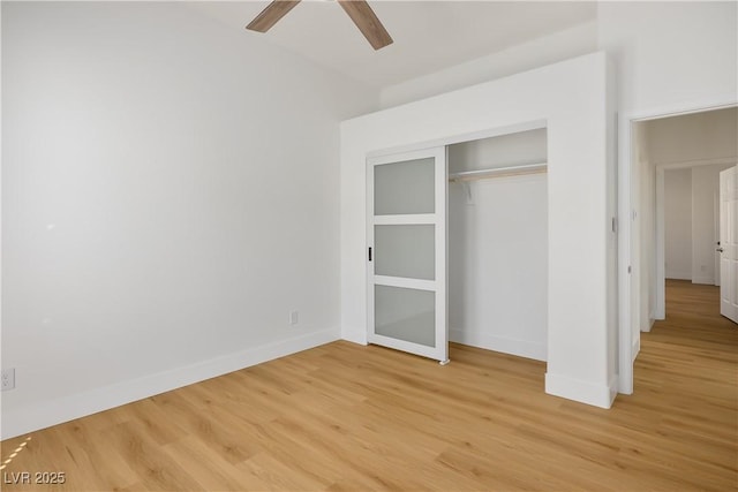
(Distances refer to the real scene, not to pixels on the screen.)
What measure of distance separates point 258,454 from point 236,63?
3.16 meters

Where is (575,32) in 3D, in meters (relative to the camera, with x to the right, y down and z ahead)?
(1.84, -1.89, 3.48)

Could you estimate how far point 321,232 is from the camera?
4312 millimetres

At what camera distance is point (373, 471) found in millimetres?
2033

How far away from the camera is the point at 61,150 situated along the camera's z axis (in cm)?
259

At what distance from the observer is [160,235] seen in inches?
121

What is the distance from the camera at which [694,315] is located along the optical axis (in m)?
5.40

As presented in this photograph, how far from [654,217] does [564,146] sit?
10.6 ft

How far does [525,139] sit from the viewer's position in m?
3.79

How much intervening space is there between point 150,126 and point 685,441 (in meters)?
4.13

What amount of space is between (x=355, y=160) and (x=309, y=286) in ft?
4.85

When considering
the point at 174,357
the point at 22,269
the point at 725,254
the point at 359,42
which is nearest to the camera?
the point at 22,269

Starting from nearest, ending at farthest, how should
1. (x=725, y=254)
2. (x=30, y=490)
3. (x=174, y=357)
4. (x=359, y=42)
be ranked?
(x=30, y=490) → (x=174, y=357) → (x=359, y=42) → (x=725, y=254)

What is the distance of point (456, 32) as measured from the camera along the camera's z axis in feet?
11.8

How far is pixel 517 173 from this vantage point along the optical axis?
3736mm

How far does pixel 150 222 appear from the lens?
9.88ft

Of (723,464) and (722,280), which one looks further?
(722,280)

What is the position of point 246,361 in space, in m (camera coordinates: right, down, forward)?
(-1.14, 1.07, 3.62)

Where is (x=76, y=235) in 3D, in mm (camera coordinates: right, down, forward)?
(-1984, -70, 2660)

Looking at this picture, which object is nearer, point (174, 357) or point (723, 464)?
point (723, 464)

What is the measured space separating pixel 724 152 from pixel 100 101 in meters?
6.67

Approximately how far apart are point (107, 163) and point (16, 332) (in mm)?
1228
